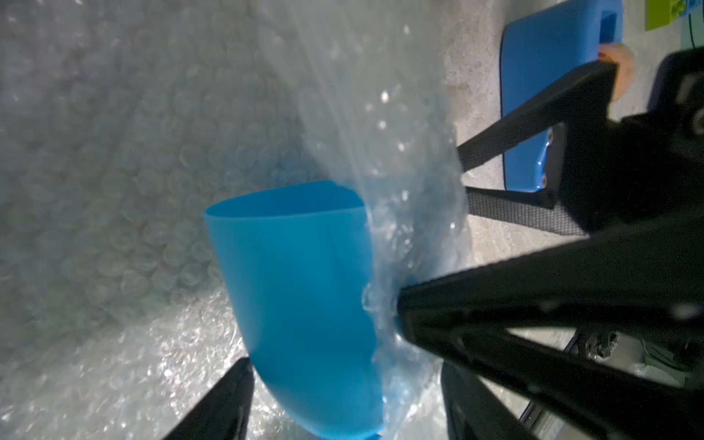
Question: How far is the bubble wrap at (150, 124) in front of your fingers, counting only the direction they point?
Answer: About 44 millimetres

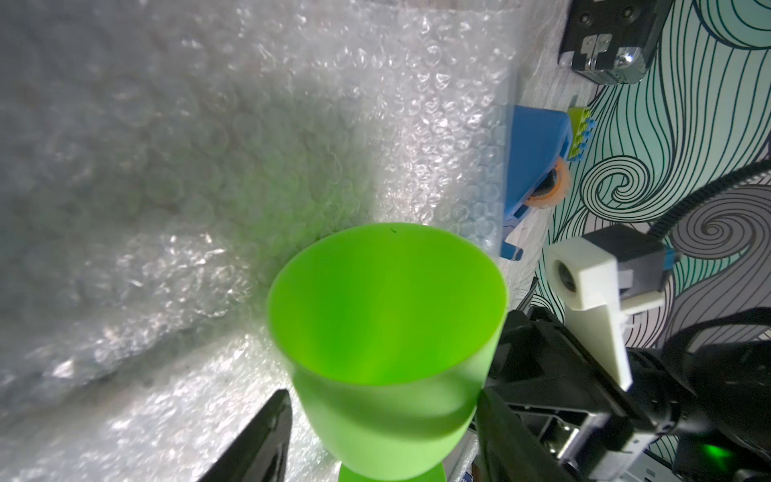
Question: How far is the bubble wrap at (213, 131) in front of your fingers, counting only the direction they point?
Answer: About 25 millimetres

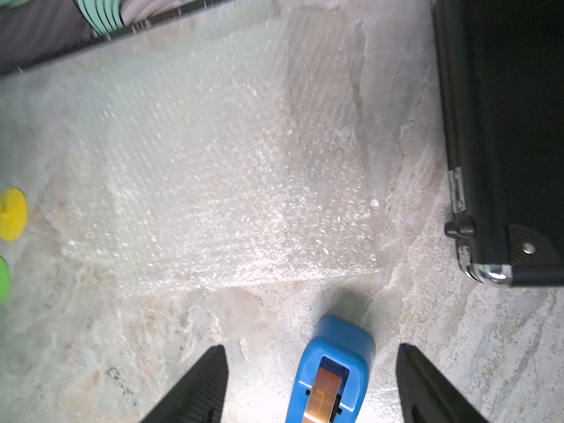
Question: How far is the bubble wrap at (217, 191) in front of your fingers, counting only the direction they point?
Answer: About 203 millimetres

